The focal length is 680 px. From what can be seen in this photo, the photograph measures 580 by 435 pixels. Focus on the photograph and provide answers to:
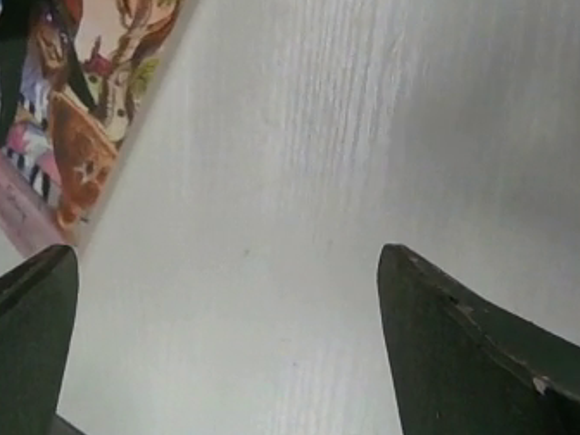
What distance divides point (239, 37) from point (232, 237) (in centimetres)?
6.4

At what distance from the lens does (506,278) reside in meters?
0.171

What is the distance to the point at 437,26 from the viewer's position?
0.160 metres

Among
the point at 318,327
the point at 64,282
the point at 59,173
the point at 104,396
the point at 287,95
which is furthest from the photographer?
the point at 104,396

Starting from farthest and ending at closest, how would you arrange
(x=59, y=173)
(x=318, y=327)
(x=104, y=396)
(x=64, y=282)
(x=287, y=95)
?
(x=104, y=396)
(x=59, y=173)
(x=318, y=327)
(x=287, y=95)
(x=64, y=282)

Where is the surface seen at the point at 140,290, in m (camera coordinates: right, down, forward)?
(-0.057, 0.028, 0.255)

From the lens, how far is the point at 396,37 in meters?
0.166

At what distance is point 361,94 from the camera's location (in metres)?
0.177

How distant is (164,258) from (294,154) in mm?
73

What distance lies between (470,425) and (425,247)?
3.52 inches

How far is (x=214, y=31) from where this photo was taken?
197 mm

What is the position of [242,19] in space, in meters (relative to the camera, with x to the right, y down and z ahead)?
(-0.014, -0.057, 0.190)

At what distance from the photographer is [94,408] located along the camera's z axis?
301mm

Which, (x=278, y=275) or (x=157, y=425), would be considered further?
(x=157, y=425)

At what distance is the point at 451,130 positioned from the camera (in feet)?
0.546

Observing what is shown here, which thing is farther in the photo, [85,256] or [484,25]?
[85,256]

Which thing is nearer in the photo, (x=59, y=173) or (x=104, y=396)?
(x=59, y=173)

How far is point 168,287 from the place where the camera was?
24.5 centimetres

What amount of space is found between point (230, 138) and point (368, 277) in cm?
5.9

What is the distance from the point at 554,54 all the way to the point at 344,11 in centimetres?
5.3

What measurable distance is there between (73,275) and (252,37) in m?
0.087

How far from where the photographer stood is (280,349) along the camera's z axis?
0.732 ft

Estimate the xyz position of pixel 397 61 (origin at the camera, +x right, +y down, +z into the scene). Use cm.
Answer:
(2.7, -3.9, 16.8)
